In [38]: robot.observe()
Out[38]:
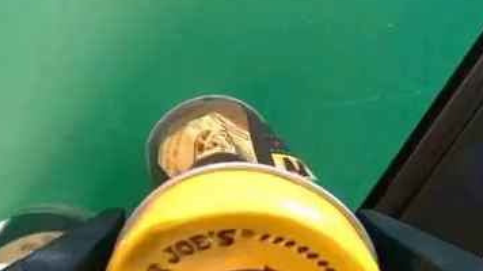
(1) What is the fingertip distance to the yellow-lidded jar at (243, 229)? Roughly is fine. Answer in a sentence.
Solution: From the end effector fingertips to the yellow-lidded jar at (243, 229) it is 42 millimeters.
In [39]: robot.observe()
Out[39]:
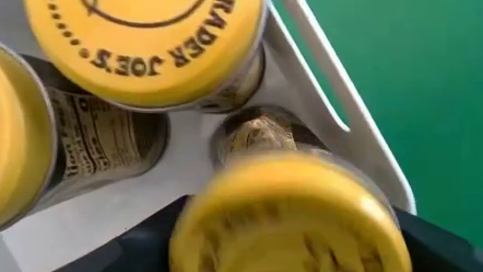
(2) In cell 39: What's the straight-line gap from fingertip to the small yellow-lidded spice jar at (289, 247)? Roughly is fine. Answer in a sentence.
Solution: Measured at the fingertips, my distance to the small yellow-lidded spice jar at (289, 247) is 40 millimeters.
